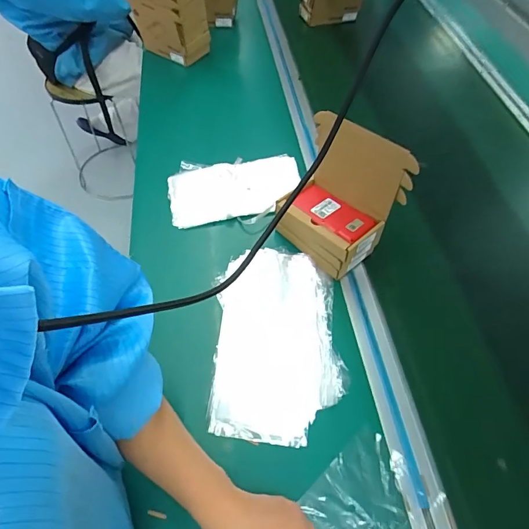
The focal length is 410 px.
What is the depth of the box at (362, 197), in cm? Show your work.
Endpoints: (385, 138), (320, 269)
True size ≈ 20.0 cm
Apparent size = sqrt((385 - 320)^2 + (269 - 138)^2) = 146 px
Depth = focal length * true size / apparent size = 410 * 20.0 / 146 = 56.2 cm
